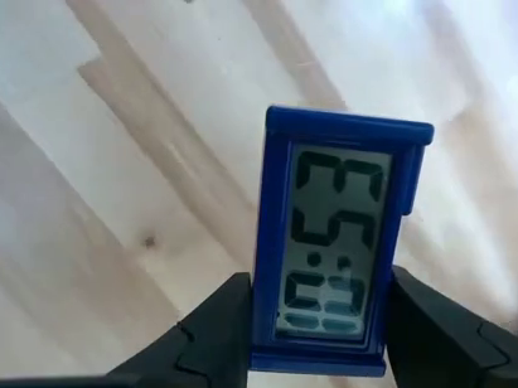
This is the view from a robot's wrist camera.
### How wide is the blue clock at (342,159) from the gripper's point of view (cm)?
3.1

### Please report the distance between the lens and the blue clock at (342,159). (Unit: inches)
3.5

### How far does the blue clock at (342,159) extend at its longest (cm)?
5.9

